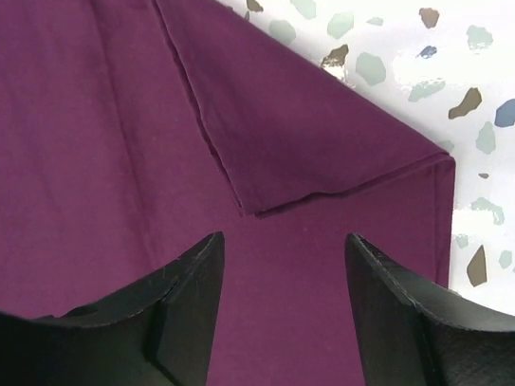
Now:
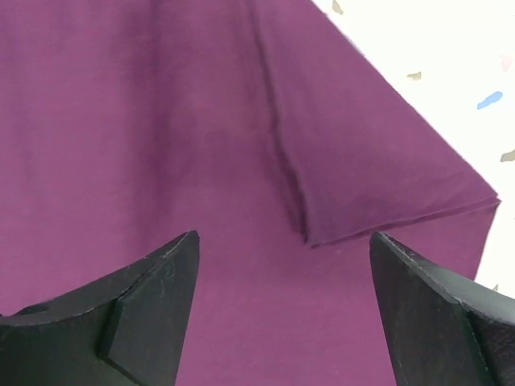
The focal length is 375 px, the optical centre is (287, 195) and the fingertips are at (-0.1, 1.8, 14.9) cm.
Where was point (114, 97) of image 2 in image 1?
[89, 122]
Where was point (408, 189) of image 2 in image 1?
[341, 159]
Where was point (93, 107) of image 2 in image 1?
[77, 133]
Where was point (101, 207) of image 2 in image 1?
[100, 213]
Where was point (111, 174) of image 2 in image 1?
[101, 185]
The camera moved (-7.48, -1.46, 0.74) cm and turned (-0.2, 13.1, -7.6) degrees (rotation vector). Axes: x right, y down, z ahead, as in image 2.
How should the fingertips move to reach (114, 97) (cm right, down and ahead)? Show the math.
Same point in image 1: (89, 122)
Lens distortion: small
Corrected for the turn = (89, 122) rotated by (0.2, -13.1, 7.6) degrees = (-24, 72)
Shift in x = -24 − 114 = -138 px
Pixels from centre = -24 − 287 = -311 px
Depth = (focal length × move right − pixels from centre × move ahead) ÷ shift = (375 × (-7.48) − (-311) × 0.74) ÷ (-138) = (-2805 − (-230.14)) ÷ (-138) = -2574.86 ÷ (-138) = 18.7 cm
Right of the camera = (x − centre x) × depth ÷ focal length = (114 − 287) × 18.7 ÷ 375 = -8.6 cm
Down from the camera = (y − centre y) × depth ÷ focal length = (97 − 195) × 18.7 ÷ 375 = -4.9 cm
From the fingertips = (right, down, depth) − fingertips = (-8.6, -4.9, 18.7) − (-0.1, 1.8, 14.9) = (-8.5, -6.7, 3.8) cm
Would the fingertips close on that exact spot? no
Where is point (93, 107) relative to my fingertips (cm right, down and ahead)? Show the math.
Same point in image 1: (77, 133)
Lens distortion: small
Corrected for the turn = (77, 133) rotated by (0.2, -13.1, 7.6) degrees = (-42, 82)
Shift in x = -42 − 93 = -135 px
Pixels from centre = -42 − 287 = -329 px
Depth = (focal length × move right − pixels from centre × move ahead) ÷ shift = (375 × (-7.48) − (-329) × 0.74) ÷ (-135) = (-2805 − (-243.46)) ÷ (-135) = -2561.54 ÷ (-135) = 19.0 cm
Right of the camera ≈ -10.0 cm
Down from the camera ≈ -4.5 cm
From the fingertips = (right, down, depth) − fingertips = (-10.0, -4.5, 19.0) − (-0.1, 1.8, 14.9) = (-9.9, -6.3, 4.1) cm
Would the fingertips close on that exact spot? no
